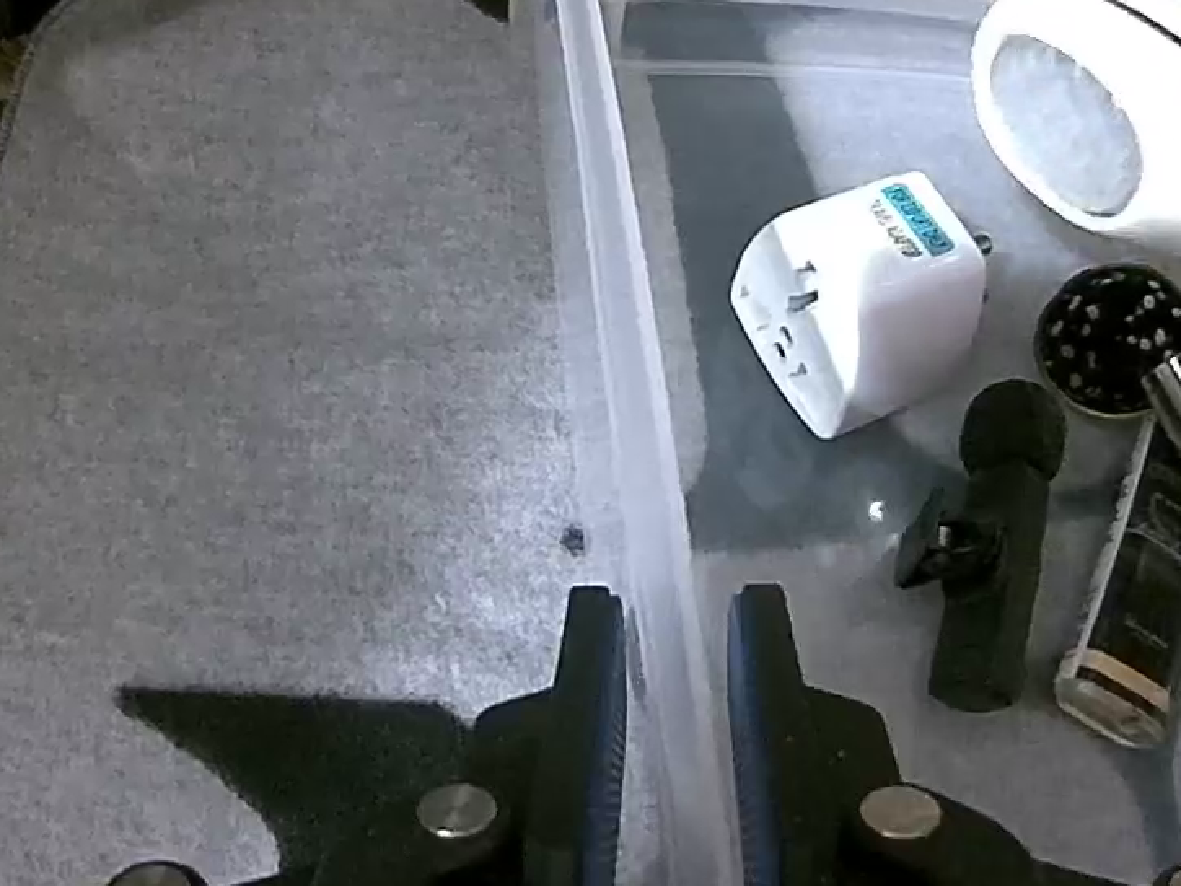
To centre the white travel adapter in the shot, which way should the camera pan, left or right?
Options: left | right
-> right
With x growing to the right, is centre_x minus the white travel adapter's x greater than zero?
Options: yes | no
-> no
